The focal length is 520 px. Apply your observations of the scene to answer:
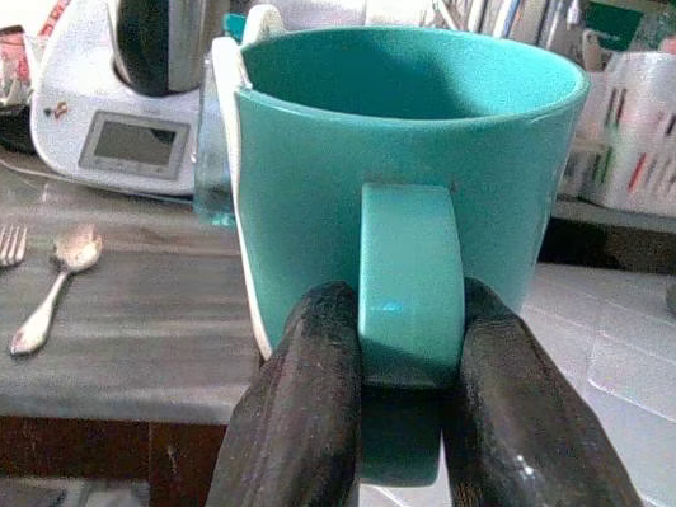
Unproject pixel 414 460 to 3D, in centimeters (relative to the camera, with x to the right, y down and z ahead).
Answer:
(1.2, 3.3, 8.1)

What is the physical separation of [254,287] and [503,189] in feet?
0.203

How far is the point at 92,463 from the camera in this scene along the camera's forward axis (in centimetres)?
32.0

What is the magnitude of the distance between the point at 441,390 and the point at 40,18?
97.4cm

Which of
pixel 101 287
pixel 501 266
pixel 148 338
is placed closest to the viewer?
pixel 501 266

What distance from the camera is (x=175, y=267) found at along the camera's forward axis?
47.2 cm

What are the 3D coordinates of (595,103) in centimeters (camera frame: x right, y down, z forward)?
(34.2, -19.9, 68.4)

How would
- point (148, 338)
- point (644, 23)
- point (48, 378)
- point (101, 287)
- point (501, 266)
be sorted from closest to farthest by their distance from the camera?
point (501, 266) < point (48, 378) < point (148, 338) < point (101, 287) < point (644, 23)

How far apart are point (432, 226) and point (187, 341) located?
307 millimetres

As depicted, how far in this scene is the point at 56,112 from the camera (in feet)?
2.151

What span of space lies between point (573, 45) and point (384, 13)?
32.3cm

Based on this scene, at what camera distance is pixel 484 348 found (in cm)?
6.9

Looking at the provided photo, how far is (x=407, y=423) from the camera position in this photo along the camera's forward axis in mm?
77

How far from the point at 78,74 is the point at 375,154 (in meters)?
0.723

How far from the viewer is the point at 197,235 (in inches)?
22.20

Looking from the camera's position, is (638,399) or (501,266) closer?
(501,266)

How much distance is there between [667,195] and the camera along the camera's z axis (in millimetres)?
662

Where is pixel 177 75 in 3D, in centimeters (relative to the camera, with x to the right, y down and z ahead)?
(-21.1, -23.3, 68.0)

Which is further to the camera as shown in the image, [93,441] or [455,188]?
[93,441]

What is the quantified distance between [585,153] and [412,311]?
0.674 m

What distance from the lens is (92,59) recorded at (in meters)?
0.698

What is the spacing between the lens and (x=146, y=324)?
367 mm

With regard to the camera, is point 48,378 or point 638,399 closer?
point 48,378
